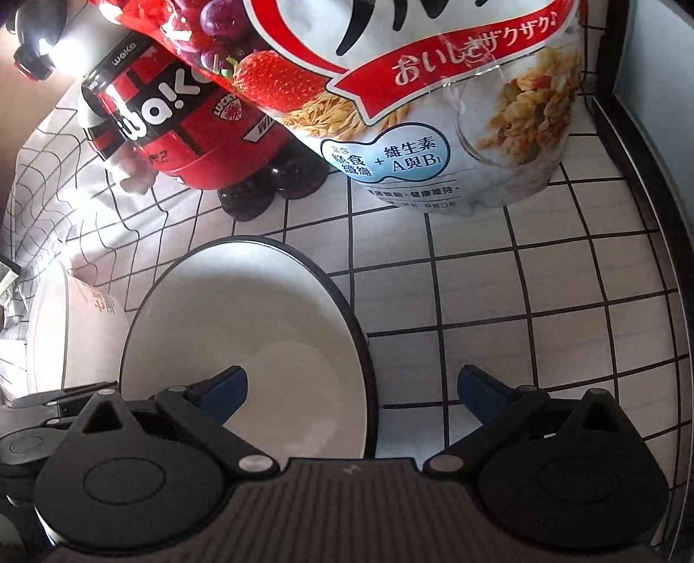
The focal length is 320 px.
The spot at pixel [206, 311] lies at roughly 6 inches from the camera.
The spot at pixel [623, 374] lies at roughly 5 inches from the camera.
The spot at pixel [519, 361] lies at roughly 6 inches from the camera.
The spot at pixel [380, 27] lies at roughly 3 inches from the camera.
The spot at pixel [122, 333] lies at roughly 9 inches from the camera.
